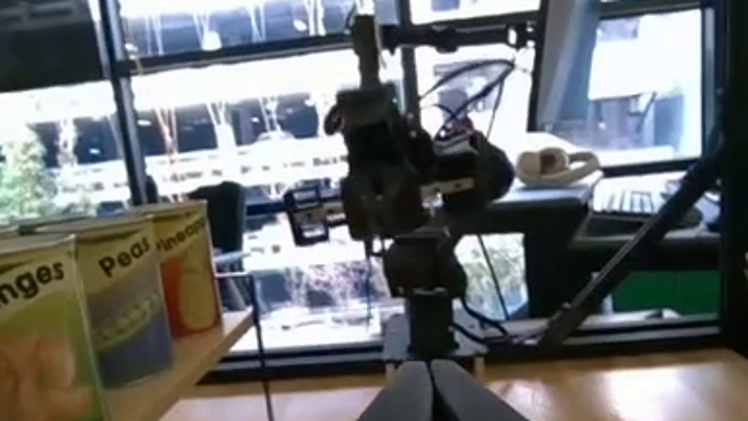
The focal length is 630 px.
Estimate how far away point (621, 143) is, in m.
3.414
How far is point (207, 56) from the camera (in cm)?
338.6
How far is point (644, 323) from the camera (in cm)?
80.6
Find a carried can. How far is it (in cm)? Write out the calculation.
Position in the image: (180, 221)
Endpoints: (168, 204), (207, 329)
Size in pixels = sqrt((207 - 168)^2 + (329 - 204)^2) = 131 px
Real size: about 9.9 cm
Distance = focal length * real size / size in pixels = 630 * 9.9 / 131 = 47.6 cm
